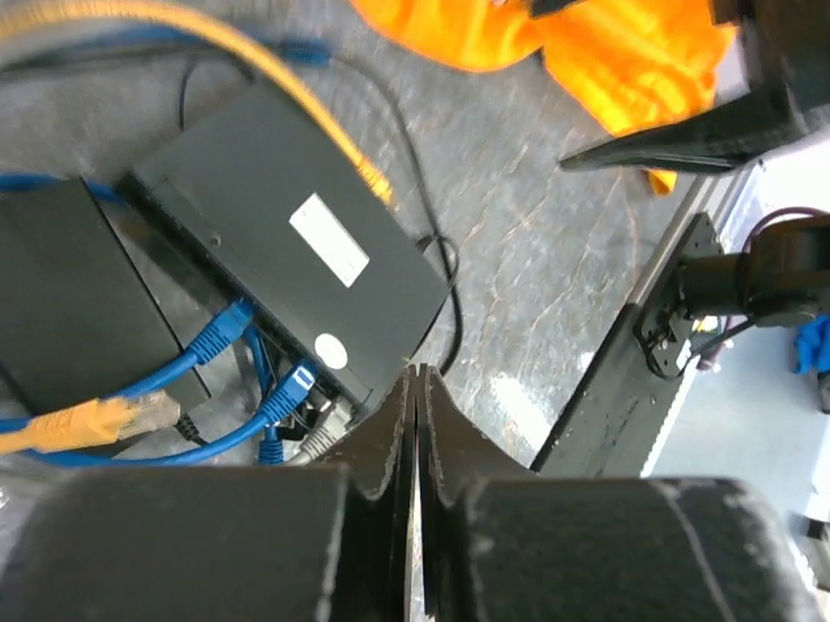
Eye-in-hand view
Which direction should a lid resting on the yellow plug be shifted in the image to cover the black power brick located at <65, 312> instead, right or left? left
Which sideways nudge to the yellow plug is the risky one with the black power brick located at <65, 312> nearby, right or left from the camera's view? left
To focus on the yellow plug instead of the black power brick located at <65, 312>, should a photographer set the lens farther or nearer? farther
